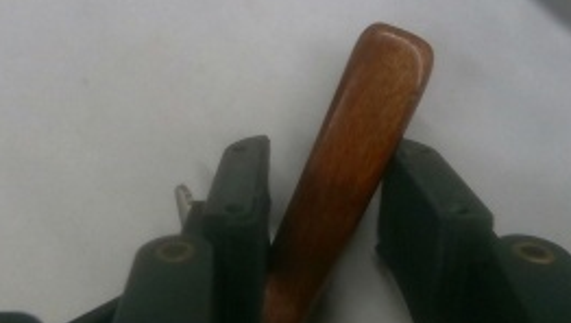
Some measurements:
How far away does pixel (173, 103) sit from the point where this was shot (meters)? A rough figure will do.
I'd say 0.12 meters.

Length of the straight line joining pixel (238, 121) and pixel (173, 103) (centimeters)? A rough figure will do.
About 2 centimeters.

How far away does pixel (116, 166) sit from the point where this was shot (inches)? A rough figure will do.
Pixel (116, 166) sits about 5 inches away.

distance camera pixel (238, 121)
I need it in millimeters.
Roughly 119 millimeters.

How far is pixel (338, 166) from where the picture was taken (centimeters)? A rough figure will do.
It's about 8 centimeters away.

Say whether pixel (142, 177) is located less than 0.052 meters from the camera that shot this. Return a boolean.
False

